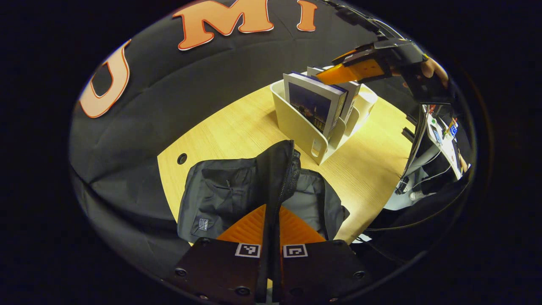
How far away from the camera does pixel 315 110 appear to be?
0.302 metres

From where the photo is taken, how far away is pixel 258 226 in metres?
0.095

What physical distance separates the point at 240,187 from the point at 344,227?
324mm

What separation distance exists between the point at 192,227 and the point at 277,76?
82.6 centimetres

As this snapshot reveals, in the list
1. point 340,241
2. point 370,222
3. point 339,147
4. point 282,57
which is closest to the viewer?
point 340,241

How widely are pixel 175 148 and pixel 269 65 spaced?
2.131 feet

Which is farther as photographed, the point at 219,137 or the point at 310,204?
the point at 219,137

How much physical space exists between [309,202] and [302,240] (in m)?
0.263

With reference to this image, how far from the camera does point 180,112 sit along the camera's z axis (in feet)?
1.521

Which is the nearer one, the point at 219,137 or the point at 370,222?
the point at 370,222

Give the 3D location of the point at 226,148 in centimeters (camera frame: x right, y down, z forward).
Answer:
(-16.5, -3.0, 49.0)

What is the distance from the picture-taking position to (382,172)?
347 mm

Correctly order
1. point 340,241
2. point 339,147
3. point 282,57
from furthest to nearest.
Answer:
1. point 282,57
2. point 339,147
3. point 340,241

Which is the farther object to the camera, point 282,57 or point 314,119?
point 282,57

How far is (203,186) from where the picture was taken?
1.112 feet

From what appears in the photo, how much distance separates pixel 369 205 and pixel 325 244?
37.9 cm

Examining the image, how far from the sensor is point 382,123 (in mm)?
449

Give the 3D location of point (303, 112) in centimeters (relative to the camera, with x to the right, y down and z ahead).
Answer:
(9.1, -13.2, 34.6)

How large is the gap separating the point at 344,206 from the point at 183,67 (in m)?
0.725

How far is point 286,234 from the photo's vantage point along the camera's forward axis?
0.084 m

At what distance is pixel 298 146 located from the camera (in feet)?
1.470

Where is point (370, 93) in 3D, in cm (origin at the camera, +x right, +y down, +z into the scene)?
(37.4, -26.0, 35.2)

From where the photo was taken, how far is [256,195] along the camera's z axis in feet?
1.052
